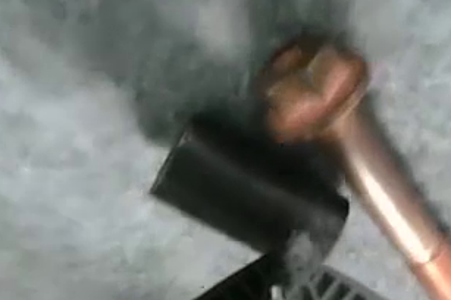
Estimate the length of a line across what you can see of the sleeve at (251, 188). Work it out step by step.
Actual span ≈ 3.5 cm
Opposite edges: (172, 147), (340, 235)
Span in pixels = √((340 - 172)² + (235 - 147)²) = 190 px
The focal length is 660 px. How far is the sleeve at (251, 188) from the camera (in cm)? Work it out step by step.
Distance from the camera = focal length · actual span / span in pixels = 660 · 3.5 / 190 = 12.2 cm
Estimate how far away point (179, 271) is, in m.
0.15
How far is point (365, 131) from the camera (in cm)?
11.7
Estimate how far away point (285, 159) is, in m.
0.12
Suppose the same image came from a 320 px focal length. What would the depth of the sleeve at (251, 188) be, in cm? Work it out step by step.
Distance from the camera = focal length · actual span / span in pixels = 320 · 3.5 / 190 = 5.9 cm
